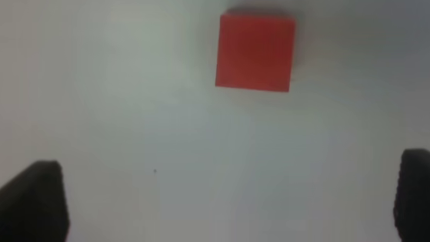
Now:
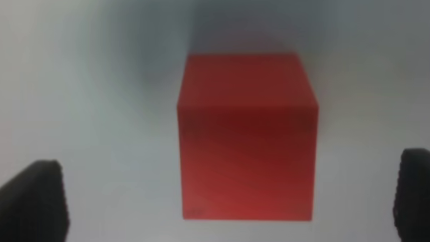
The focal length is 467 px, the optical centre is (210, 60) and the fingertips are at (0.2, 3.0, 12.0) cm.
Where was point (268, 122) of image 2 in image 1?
[265, 30]
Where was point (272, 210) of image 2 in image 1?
[265, 83]
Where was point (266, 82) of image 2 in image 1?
[266, 17]
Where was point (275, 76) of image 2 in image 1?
[271, 17]
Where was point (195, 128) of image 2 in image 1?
[228, 29]
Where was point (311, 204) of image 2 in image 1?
[289, 81]
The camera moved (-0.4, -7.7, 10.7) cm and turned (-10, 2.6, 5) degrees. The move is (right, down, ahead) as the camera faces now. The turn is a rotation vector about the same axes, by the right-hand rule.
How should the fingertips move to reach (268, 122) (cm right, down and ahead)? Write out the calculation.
Same point in image 1: (265, 30)
Lens distortion: small
With the camera's turn undone = (265, 30) rotated by (10, -2.6, -5) degrees = (238, -57)
Disparity in y = -57 - 122 = -179 px
Pixels from centre = -57 - 60 = -117 px
Depth = (focal length × move down - pixels from centre × move ahead) / disparity = (467 × (-7.7) - (-117) × 10.7) / (-179) = (-3595.9 - (-1251.9)) / (-179) = -2344 / (-179) = 13.1 cm
Right of the camera = (x - centre x) × depth / focal length = (268 - 210) × 13.1 / 467 = 1.6 cm
Down from the camera = (y - centre y) × depth / focal length = (122 - 60) × 13.1 / 467 = 1.7 cm
From the fingertips = (right, down, depth) - fingertips = (1.6, 1.7, 13.1) - (0.2, 3.0, 12.0) = (1.4, -1.3, 1.1) cm
Is that point where the fingertips would close? maybe
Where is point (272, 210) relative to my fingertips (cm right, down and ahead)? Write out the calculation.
Same point in image 1: (265, 83)
Lens distortion: small
With the camera's turn undone = (265, 83) rotated by (10, -2.6, -5) degrees = (242, -3)
Disparity in y = -3 - 210 = -213 px
Pixels from centre = -3 - 60 = -63 px
Depth = (focal length × move down - pixels from centre × move ahead) / disparity = (467 × (-7.7) - (-63) × 10.7) / (-213) = (-3595.9 - (-674.1)) / (-213) = -2921.8 / (-213) = 13.7 cm
Right of the camera = (x - centre x) × depth / focal length = (272 - 210) × 13.7 / 467 = 1.8 cm
Down from the camera = (y - centre y) × depth / focal length = (210 - 60) × 13.7 / 467 = 4.4 cm
From the fingertips = (right, down, depth) - fingertips = (1.8, 4.4, 13.7) - (0.2, 3.0, 12.0) = (1.6, 1.4, 1.7) cm
Is that point where the fingertips would close? no
